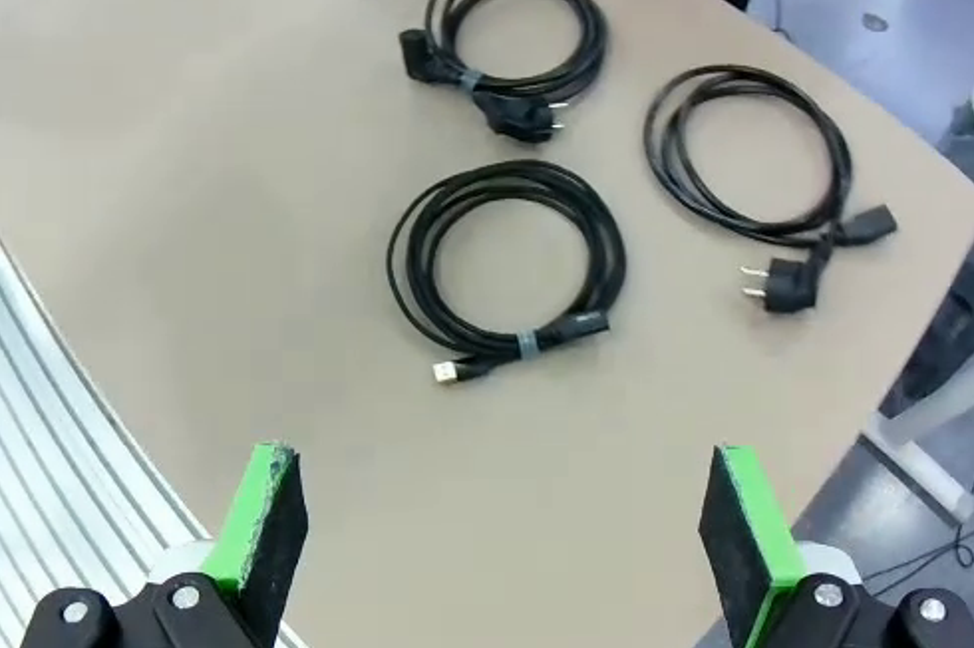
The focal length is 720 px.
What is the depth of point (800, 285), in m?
0.44
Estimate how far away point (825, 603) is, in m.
0.09
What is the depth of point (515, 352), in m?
0.46
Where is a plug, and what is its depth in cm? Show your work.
Pixel: (519, 118)
Endpoints: (488, 118), (558, 121)
Size in pixels = √((558 − 488)² + (121 − 118)²) = 70 px
Real size ≈ 5.1 cm
Distance from the camera = focal length × real size / size in pixels = 720 × 5.1 / 70 = 52.5 cm
